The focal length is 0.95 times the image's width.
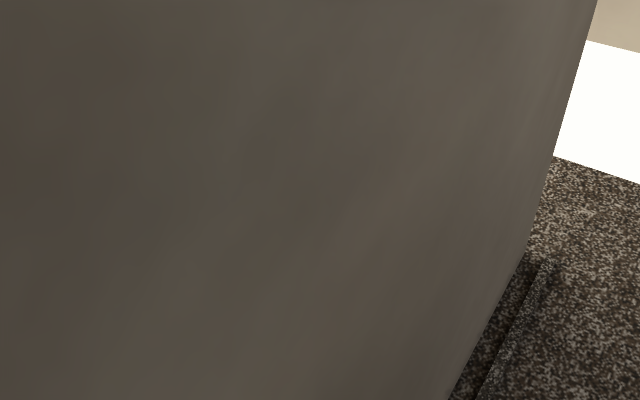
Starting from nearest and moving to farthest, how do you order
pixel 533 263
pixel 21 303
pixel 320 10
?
pixel 21 303, pixel 320 10, pixel 533 263

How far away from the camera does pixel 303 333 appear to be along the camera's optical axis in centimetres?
33.8

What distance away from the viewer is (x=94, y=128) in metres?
0.16

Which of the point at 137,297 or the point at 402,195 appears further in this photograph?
the point at 402,195

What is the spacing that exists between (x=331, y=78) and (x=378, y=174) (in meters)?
0.10

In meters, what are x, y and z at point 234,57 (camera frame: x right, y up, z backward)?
(-0.028, 0.046, -0.196)

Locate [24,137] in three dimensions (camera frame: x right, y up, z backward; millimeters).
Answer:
(-68, 14, -141)

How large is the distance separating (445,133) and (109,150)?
0.31 metres

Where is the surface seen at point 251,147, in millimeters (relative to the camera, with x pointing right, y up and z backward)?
(-25, 19, -224)

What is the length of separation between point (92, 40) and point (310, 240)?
17.1 centimetres

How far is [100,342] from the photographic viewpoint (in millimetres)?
191

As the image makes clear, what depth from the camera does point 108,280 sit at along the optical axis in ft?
0.60

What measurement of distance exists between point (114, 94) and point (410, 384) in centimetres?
58.4

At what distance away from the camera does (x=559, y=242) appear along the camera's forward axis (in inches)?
48.11

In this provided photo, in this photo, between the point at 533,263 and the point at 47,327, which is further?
the point at 533,263

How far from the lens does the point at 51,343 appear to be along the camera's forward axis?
0.567 feet

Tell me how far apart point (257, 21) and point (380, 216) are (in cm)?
19.9

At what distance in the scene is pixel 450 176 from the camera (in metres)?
0.49

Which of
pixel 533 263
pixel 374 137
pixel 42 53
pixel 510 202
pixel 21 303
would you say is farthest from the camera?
pixel 533 263

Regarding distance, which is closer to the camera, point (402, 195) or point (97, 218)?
point (97, 218)

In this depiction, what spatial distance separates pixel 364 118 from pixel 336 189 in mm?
38

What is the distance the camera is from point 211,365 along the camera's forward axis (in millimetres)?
259

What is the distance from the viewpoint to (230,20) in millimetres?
188
